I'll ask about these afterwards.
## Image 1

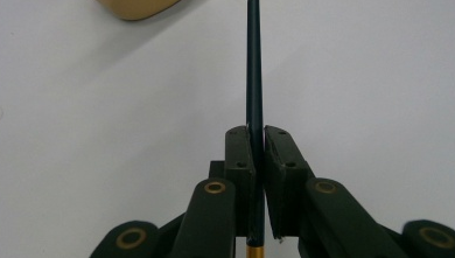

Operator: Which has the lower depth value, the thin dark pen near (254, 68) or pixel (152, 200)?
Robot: Pretty sure it's the thin dark pen near (254, 68).
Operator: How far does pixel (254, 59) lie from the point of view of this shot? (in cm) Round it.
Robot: It's 9 cm away.
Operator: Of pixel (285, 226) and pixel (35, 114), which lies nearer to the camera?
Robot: Going with pixel (285, 226).
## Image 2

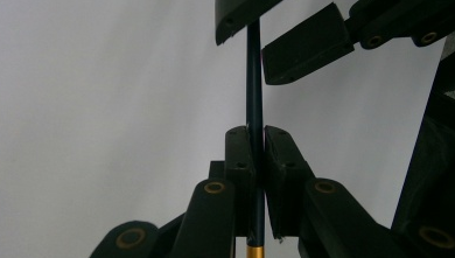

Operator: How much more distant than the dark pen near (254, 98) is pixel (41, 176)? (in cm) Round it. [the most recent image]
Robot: Close to 8 cm.
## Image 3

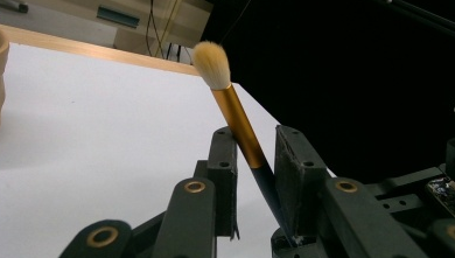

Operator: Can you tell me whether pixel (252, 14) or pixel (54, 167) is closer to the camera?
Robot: Pixel (54, 167) is closer.
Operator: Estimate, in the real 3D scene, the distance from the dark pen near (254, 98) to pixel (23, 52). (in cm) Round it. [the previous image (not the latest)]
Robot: Just about 18 cm.
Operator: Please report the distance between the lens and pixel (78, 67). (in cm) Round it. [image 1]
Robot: It's 18 cm away.
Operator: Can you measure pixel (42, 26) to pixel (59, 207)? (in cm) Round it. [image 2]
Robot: About 13 cm, straight-line.
